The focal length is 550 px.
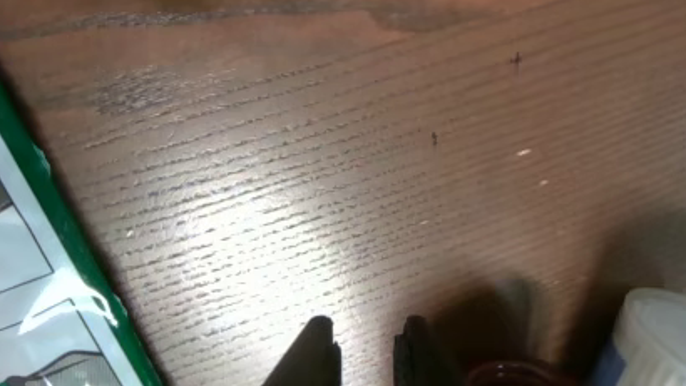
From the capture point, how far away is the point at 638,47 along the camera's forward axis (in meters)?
0.19

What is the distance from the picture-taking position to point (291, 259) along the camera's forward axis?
182 millimetres

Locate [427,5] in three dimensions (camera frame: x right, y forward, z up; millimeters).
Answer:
(26, 159, 56)

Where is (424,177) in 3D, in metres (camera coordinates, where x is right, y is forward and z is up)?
(0.028, 0.185, 0.005)

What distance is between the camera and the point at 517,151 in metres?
0.19

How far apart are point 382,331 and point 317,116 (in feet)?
0.30

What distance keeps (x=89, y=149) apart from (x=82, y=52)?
0.03 metres

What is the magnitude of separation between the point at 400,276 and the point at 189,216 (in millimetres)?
79

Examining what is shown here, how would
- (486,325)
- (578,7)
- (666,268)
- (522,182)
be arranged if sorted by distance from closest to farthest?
(578,7)
(522,182)
(486,325)
(666,268)

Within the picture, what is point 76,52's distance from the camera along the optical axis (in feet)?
0.44

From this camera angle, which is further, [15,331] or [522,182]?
[522,182]

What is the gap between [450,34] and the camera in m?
0.17

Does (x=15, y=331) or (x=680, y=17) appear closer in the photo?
(x=15, y=331)

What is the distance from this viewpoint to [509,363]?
219 millimetres

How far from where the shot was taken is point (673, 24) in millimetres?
192

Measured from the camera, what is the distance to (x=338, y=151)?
17.1cm

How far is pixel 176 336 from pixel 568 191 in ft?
0.50

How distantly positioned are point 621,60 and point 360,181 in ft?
0.35

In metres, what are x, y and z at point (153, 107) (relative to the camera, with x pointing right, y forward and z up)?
(-0.051, 0.147, 0.023)

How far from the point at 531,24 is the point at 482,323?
122mm

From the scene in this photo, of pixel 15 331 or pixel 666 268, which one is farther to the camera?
pixel 666 268

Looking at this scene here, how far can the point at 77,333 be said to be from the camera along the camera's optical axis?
153mm

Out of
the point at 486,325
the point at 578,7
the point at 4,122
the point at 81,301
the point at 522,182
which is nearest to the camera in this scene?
the point at 4,122
